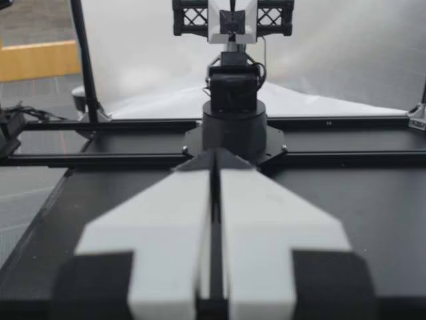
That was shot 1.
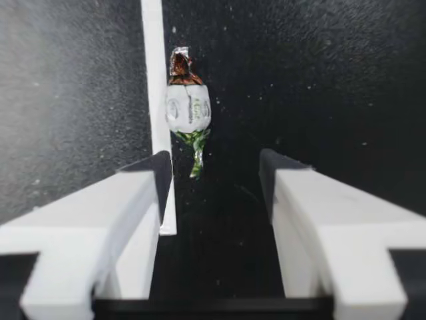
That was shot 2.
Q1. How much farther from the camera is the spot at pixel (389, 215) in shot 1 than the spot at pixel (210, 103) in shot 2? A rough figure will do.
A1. 0.46 m.

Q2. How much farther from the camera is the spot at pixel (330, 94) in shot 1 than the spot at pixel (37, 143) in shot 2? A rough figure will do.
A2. 1.01 m.

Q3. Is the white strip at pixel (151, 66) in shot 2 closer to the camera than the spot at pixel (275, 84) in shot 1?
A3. Yes.

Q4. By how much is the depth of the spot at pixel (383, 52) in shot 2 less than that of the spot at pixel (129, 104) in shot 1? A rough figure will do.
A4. 0.97 m.

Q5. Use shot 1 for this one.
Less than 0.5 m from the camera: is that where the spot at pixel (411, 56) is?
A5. No.

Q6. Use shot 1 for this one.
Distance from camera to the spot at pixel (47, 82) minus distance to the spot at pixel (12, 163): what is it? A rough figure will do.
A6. Approximately 1.98 m.

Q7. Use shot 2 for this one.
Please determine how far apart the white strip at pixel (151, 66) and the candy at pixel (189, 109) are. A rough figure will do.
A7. Approximately 0.03 m.

